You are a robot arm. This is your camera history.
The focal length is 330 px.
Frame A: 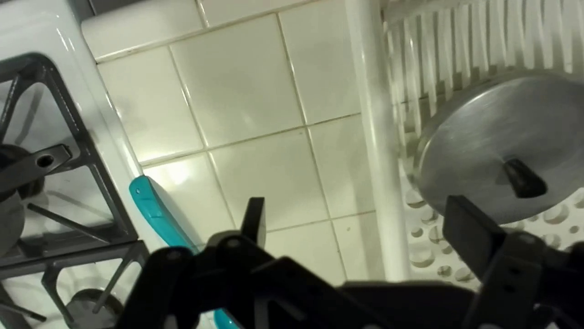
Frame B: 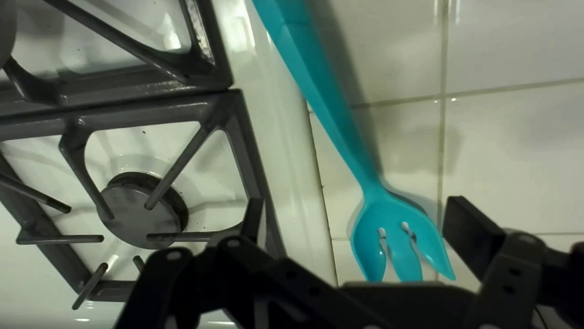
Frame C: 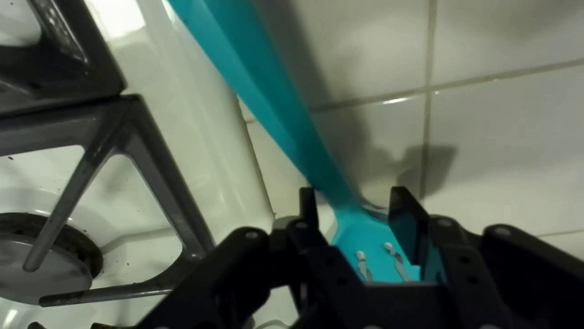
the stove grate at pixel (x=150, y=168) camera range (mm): 164
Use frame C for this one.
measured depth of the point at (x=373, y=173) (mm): 171
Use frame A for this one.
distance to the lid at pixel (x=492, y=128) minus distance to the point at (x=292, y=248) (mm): -123
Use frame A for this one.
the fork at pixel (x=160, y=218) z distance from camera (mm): 377
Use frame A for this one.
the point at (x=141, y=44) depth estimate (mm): 333
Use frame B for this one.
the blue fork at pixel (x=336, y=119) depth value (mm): 194
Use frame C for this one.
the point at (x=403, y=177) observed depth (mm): 173
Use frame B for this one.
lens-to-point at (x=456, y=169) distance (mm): 220
